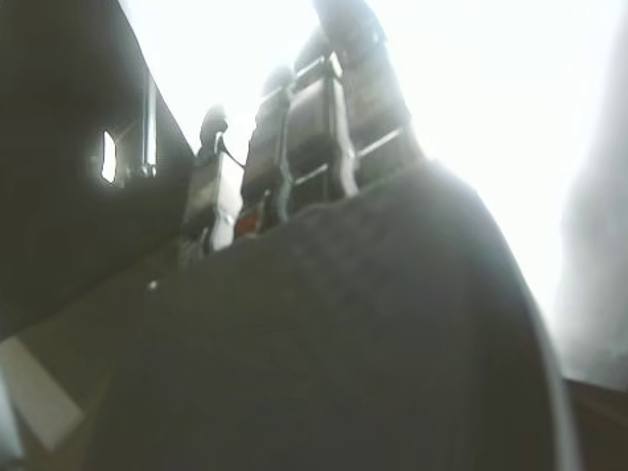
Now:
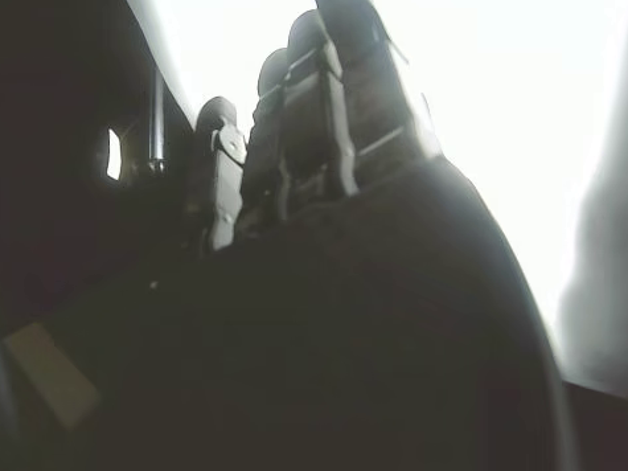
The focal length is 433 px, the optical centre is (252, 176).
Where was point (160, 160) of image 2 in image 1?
[153, 165]
